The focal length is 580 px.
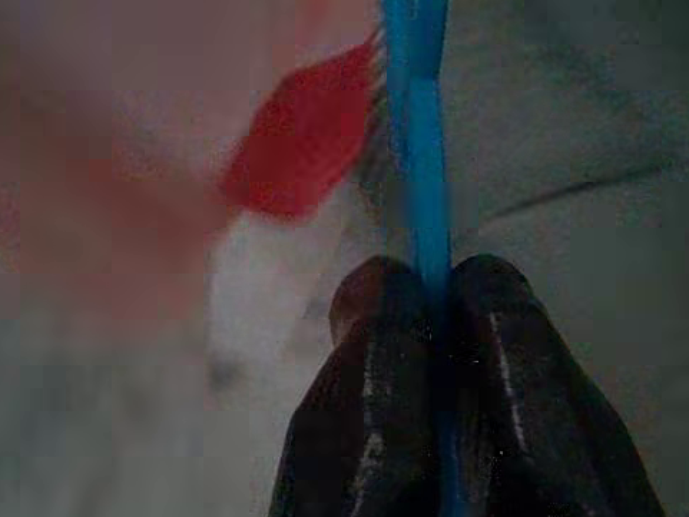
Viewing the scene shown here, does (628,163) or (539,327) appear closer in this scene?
(539,327)

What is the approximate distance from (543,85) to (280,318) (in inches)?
19.48

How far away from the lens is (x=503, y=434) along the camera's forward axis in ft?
0.20

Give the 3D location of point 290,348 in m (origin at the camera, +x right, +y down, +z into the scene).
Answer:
(-0.073, 0.122, 0.797)

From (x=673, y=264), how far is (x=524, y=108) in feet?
0.53

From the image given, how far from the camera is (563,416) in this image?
61 millimetres

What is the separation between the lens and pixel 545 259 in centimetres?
39.3

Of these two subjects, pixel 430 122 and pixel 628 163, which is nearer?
pixel 430 122

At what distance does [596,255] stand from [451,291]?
0.35m

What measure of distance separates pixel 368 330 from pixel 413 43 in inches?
1.75

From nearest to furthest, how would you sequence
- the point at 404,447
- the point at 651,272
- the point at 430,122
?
the point at 404,447
the point at 430,122
the point at 651,272

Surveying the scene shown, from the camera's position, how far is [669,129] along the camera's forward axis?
472 millimetres

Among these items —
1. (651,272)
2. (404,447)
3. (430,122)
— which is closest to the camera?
(404,447)

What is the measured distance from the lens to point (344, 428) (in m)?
0.06

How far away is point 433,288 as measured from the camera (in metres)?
0.09

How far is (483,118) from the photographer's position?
431mm

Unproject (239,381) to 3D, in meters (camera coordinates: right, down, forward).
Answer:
(-0.136, 0.161, 0.772)

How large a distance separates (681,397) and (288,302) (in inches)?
21.77

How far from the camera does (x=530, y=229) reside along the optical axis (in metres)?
0.40

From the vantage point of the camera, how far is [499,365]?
66 millimetres

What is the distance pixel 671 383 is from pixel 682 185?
17.0cm

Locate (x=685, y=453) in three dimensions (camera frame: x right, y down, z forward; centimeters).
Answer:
(21.4, 12.2, 34.9)

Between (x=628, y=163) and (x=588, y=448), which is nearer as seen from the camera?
(x=588, y=448)
